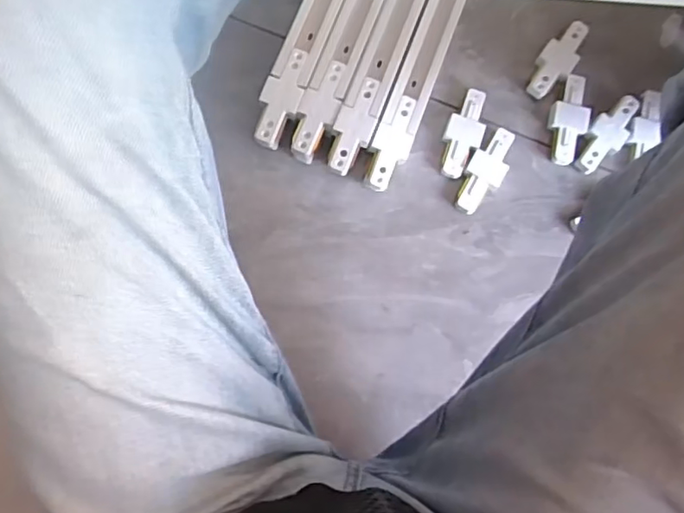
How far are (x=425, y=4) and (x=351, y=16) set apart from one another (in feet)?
0.26

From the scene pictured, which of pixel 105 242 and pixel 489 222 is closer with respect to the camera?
pixel 105 242

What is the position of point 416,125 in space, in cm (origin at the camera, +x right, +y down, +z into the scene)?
(6.9, -12.2, 54.8)

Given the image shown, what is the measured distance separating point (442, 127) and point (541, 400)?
34.0 centimetres

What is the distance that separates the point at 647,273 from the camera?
0.28 metres

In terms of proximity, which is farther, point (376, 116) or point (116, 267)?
point (376, 116)

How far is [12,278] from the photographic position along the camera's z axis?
0.790ft

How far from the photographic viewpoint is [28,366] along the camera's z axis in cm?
25.8

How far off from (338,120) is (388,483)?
0.997ft

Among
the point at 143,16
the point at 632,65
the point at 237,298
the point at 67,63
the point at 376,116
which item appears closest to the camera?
the point at 67,63

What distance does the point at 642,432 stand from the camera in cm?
27.5

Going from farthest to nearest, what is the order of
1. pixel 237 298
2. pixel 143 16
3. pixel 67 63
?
1. pixel 237 298
2. pixel 143 16
3. pixel 67 63

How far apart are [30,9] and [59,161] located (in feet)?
0.18

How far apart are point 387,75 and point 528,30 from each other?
0.18 meters

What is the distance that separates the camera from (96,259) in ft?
0.81

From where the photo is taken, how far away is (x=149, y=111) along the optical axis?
251 millimetres

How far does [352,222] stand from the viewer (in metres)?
0.56

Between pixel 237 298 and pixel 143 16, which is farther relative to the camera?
pixel 237 298

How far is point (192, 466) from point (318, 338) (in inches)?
9.74

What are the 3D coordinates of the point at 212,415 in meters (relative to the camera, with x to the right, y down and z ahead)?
(-0.067, 0.082, 0.304)

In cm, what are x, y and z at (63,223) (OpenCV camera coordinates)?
(-11.2, -1.3, 23.7)

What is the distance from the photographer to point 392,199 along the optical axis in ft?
1.86

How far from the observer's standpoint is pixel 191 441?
1.010 ft
